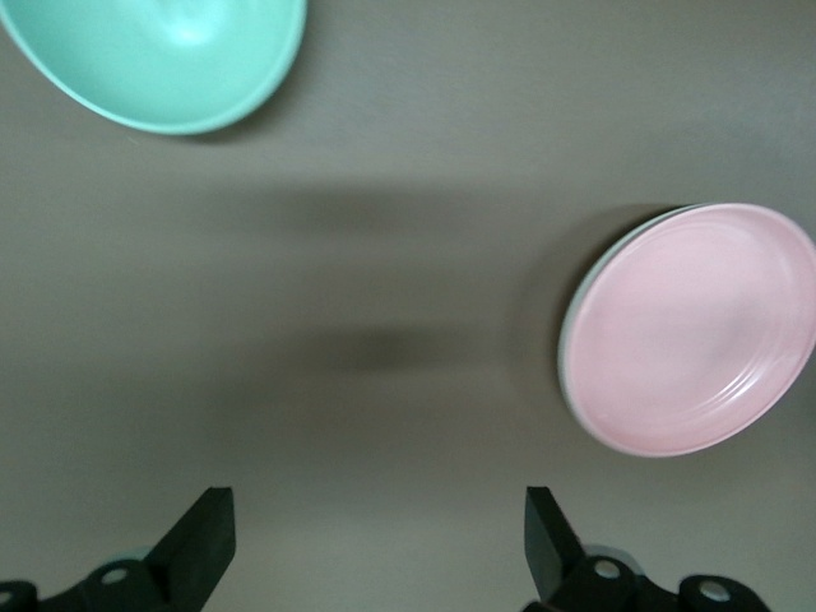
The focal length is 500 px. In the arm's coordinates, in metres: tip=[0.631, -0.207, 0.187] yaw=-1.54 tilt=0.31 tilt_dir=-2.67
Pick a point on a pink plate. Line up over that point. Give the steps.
Pink plate: at (690, 332)
Going straight down, the gripper lands at: (359, 305)
Error right in the image ≈ 0.247 m
Error up in the image ≈ -0.034 m
Image right, in the arm's axes = (cos(yaw), sin(yaw)) = (cos(-1.54), sin(-1.54)) = (0.031, -1.000)
Image up, in the arm's axes = (-sin(yaw), cos(yaw)) = (1.000, 0.031)
Move = error right · image right + error up · image up = 0.247 · (0.031, -1.000) + (-0.034) · (1.000, 0.031) = (-0.026, -0.248) m
Target = tip + move = (0.631, -0.207) + (-0.026, -0.248) = (0.605, -0.455) m
Distance to move = √((-0.026)² + (-0.248)²) = 0.249 m
Lined up to begin with (within 0.02 m)? 0.249 ≥ 0.02, so no
